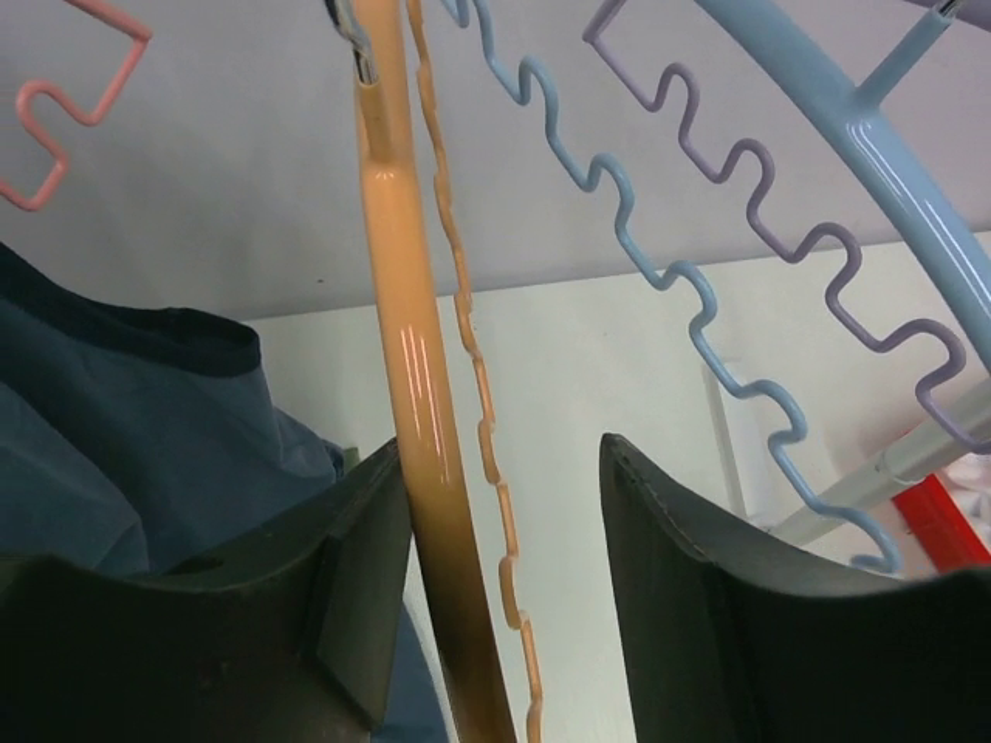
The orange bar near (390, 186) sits 6.7 centimeters from the gripper's fingertips.
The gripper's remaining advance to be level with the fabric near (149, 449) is 9.8 centimeters.
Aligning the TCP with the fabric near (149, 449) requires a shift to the left.
